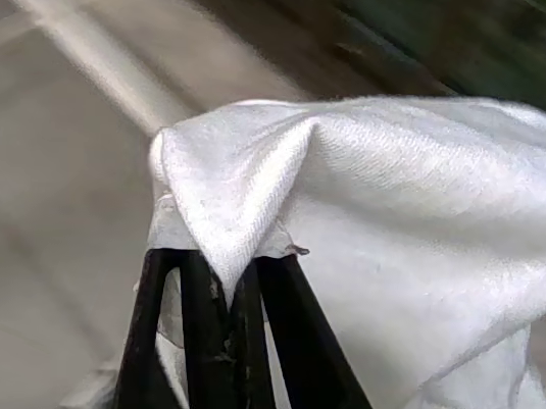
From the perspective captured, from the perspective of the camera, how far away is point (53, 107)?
1091 mm

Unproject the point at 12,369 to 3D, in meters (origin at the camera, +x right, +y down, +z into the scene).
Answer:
(-0.351, 0.224, 0.845)

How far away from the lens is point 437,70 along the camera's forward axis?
626 millimetres

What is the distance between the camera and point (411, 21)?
0.64 m

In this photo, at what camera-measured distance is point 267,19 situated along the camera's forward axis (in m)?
0.76

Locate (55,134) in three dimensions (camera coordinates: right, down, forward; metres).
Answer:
(-0.360, -0.118, 1.063)

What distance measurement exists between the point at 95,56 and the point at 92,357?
470 mm

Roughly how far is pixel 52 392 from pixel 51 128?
1.481 ft

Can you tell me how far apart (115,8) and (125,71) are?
0.15m

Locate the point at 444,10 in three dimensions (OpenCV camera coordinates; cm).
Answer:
(14.0, -16.2, 59.4)

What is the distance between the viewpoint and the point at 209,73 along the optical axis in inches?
30.61

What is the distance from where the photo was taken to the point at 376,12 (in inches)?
26.45

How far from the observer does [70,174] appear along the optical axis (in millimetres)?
1022

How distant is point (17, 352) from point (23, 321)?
0.04 metres

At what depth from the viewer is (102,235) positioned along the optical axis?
0.97 m

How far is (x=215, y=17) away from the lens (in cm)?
81.4
